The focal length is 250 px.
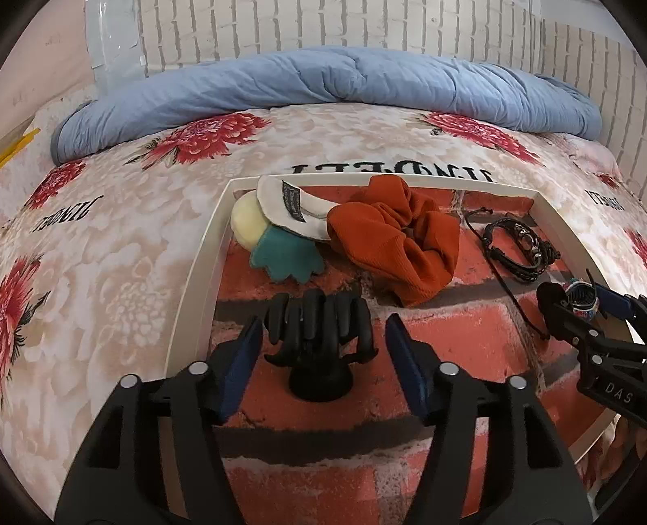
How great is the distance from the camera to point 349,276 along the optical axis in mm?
163

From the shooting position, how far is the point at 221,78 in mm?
432

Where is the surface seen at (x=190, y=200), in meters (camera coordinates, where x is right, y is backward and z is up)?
(-0.140, -0.234, 0.065)

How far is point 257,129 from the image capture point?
15.39 inches

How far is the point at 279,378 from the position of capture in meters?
0.12

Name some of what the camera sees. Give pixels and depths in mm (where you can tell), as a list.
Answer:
- white brick wall (363,23)
- white tray (200,259): 134 mm
- rolled blue quilt (323,83): 463 mm
- black braided bracelet (517,246)
- orange scrunchie (392,242): 120 mm

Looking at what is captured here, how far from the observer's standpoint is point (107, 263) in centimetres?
17.3

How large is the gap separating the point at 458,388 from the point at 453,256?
0.324ft

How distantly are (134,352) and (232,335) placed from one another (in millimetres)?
73

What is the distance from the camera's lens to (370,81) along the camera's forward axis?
1.498 ft

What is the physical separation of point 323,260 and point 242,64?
22.67 inches

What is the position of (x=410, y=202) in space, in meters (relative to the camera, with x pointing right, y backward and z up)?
(0.059, -0.160, 0.040)

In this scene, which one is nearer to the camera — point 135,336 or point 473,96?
point 135,336

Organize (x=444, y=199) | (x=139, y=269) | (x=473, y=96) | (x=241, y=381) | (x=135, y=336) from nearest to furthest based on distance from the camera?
(x=241, y=381) < (x=135, y=336) < (x=139, y=269) < (x=444, y=199) < (x=473, y=96)

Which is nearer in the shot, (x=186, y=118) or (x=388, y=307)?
(x=388, y=307)

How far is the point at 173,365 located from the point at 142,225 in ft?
0.61

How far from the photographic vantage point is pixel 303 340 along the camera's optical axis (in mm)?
95

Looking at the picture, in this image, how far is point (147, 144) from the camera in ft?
1.35
